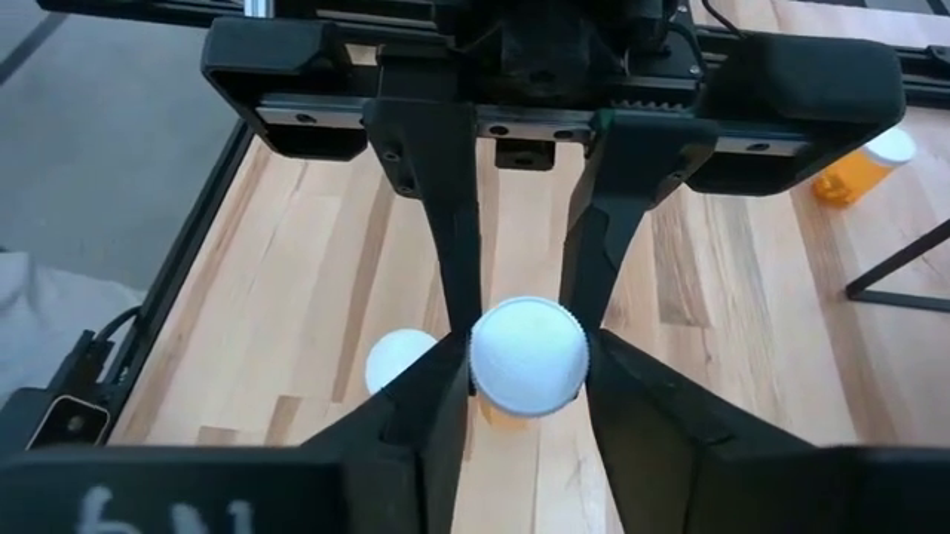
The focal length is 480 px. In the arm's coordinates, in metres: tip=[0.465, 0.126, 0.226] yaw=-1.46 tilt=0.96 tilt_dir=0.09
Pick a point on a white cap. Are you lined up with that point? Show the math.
White cap: pixel (529, 356)
Where the gripper would land, going straight down: (527, 350)
Gap right in the image ≈ 0.000 m
Gap up in the image ≈ -0.004 m
Image right, in the arm's axes = (cos(yaw), sin(yaw)) = (cos(-1.46), sin(-1.46)) = (0.111, -0.994)
Image up, in the arm's axes = (-sin(yaw), cos(yaw)) = (0.994, 0.111)
Move = gap right × image right + gap up × image up = 0.000 × (0.111, -0.994) + (-0.004) × (0.994, 0.111) = (-0.004, 0.000) m
Goal = tip + move = (0.465, 0.126) + (-0.004, 0.000) = (0.461, 0.126) m
Distance to move = √((-0.004)² + 0.000²) = 0.004 m
Lined up (within 0.02 m)? 0.004 < 0.02, so yes
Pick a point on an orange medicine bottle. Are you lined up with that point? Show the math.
Orange medicine bottle: pixel (855, 172)
Where the gripper would land, going straight down: (527, 350)
Gap right in the image ≈ 0.311 m
Gap up in the image ≈ 0.248 m
Image right, in the arm's axes = (cos(yaw), sin(yaw)) = (cos(-1.46), sin(-1.46)) = (0.111, -0.994)
Image up, in the arm's axes = (-sin(yaw), cos(yaw)) = (0.994, 0.111)
Move = gap right × image right + gap up × image up = 0.311 × (0.111, -0.994) + 0.248 × (0.994, 0.111) = (0.281, -0.282) m
Goal = tip + move = (0.465, 0.126) + (0.281, -0.282) = (0.746, -0.156) m
Distance to move = √(0.281² + (-0.282)²) = 0.398 m
Lined up (within 0.02 m)? 0.398 ≥ 0.02, so no
